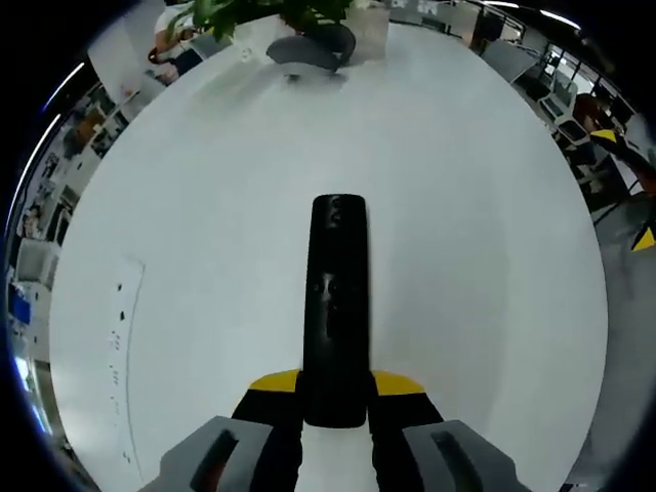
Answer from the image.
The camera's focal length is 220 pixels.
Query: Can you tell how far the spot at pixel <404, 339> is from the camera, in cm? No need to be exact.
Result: about 14 cm
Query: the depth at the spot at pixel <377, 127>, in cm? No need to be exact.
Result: about 20 cm
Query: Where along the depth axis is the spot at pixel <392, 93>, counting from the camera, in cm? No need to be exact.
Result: about 23 cm
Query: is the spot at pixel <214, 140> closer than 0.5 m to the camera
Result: yes
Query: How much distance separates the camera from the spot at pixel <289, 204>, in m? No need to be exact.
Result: about 0.17 m
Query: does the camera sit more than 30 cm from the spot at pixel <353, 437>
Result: no
